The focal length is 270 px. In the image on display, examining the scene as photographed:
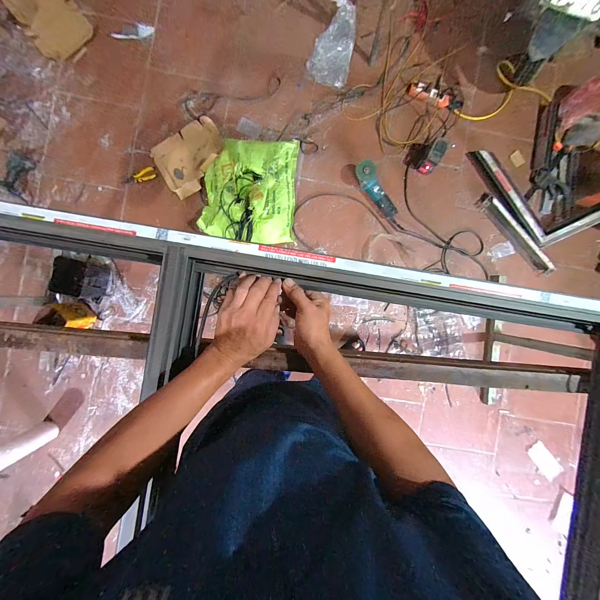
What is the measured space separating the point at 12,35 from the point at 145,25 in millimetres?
576

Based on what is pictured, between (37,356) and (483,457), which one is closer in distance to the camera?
(37,356)

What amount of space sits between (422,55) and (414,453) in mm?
1727

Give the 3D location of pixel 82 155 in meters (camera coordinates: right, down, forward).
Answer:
(-1.031, -0.683, 1.263)

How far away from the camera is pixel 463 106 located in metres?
1.334

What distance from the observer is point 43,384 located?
48.46 inches

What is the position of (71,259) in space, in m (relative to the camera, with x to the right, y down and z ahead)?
(-1.002, -0.177, 1.169)

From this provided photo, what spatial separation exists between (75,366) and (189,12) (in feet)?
5.797

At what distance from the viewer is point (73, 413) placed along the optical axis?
124.3 cm

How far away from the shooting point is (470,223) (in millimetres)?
1308

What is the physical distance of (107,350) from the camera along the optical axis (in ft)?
1.444

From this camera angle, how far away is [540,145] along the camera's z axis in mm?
1293

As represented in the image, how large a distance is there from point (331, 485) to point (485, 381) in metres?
0.369

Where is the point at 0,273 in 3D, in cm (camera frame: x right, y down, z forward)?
(-138.9, -12.4, 123.4)

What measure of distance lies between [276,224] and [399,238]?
59.3 centimetres

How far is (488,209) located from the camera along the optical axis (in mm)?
1295

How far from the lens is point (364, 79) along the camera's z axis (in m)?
1.295

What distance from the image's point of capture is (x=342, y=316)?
130.2cm

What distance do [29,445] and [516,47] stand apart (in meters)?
2.733
